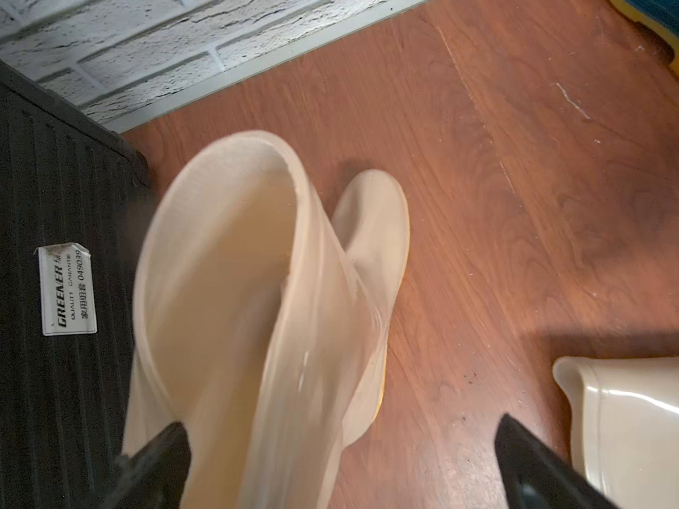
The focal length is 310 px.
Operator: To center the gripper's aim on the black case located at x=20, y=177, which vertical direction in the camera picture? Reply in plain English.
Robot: Up, in the image.
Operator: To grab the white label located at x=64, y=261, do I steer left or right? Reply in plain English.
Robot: Going by the photo, left.
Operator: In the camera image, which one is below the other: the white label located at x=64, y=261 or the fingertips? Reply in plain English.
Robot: The fingertips appear below the white label located at x=64, y=261 in the camera image.
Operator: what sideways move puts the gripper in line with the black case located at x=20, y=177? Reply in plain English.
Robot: 0.23 m left, more or less.
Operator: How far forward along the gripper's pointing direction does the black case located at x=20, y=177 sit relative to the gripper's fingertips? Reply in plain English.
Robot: About 0.15 m along the axis.
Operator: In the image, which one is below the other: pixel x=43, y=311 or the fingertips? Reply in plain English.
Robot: The fingertips appear below pixel x=43, y=311 in the image.
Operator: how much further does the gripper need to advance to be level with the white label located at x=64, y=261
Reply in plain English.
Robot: The white label located at x=64, y=261: 0.14 m.
